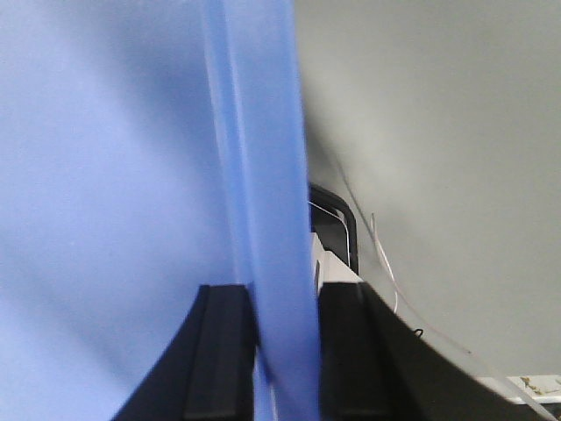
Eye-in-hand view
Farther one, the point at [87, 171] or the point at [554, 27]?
The point at [554, 27].
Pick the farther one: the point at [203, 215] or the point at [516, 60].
The point at [516, 60].
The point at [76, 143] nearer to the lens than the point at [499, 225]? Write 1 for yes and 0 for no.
1
